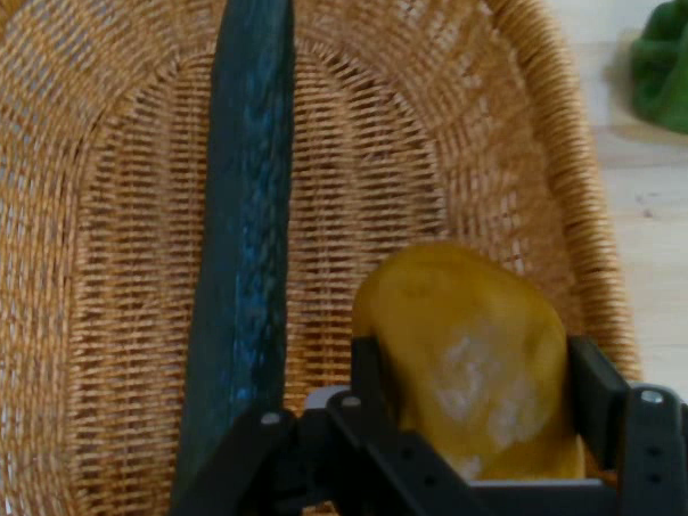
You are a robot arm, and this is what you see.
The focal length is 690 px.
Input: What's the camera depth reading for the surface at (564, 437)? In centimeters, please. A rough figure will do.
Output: 16 centimeters
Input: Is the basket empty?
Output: No, it isn't.
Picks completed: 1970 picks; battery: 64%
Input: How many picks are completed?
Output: 1970 picks
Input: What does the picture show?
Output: A black gripper holds a yellow-orange, rounded object over a woven basket that also has a long dark green cucumber-like item in it.
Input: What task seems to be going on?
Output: The gripper seems to be moving a yellow, rounded item into or out of a wicker basket.
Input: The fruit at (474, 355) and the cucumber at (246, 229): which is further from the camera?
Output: The cucumber
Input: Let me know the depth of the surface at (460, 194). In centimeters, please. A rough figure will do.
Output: 33 centimeters
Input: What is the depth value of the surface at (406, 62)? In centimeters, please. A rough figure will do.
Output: 35 centimeters
